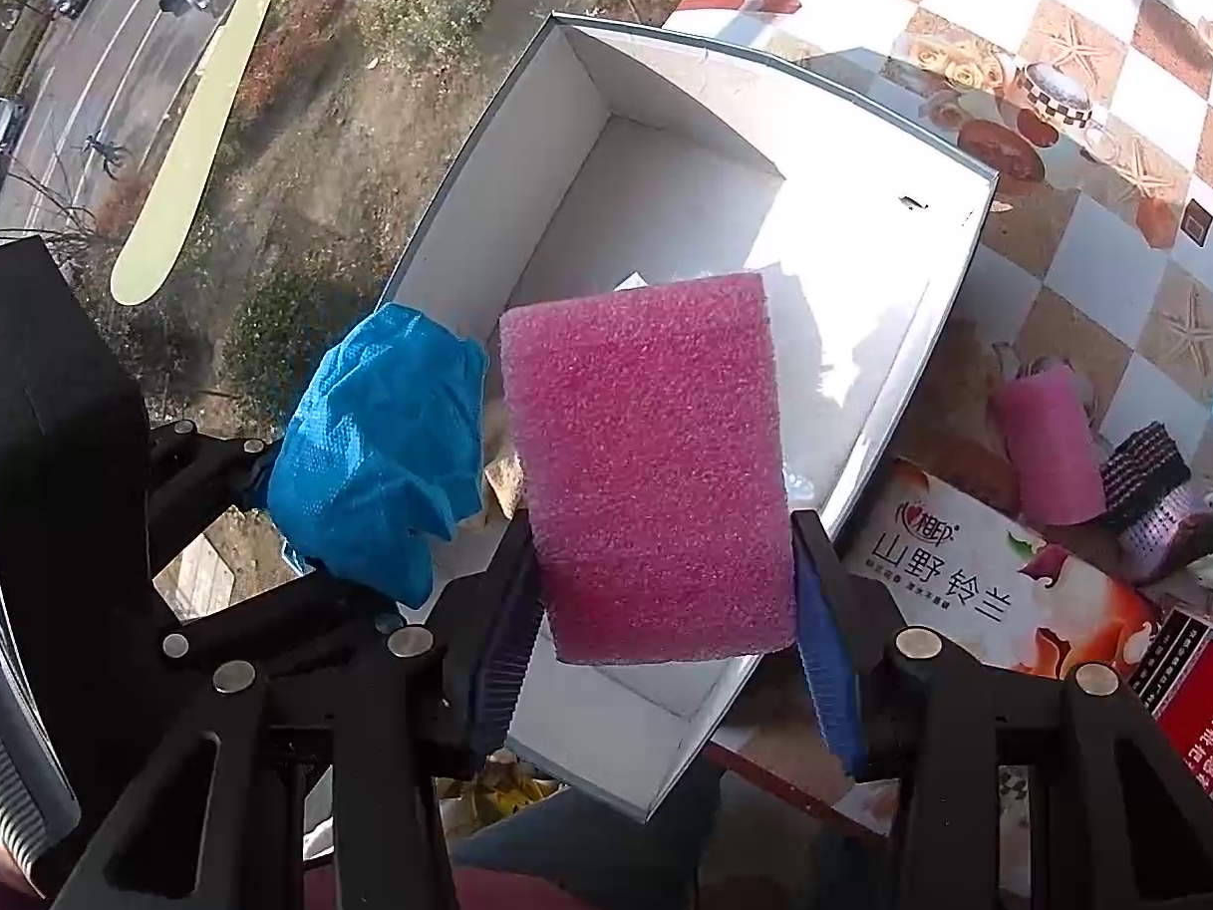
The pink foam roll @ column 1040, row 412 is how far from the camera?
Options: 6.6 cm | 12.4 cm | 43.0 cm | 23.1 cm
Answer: 23.1 cm
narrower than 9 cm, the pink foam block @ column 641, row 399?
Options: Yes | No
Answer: Yes
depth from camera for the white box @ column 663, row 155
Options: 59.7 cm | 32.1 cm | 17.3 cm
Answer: 32.1 cm
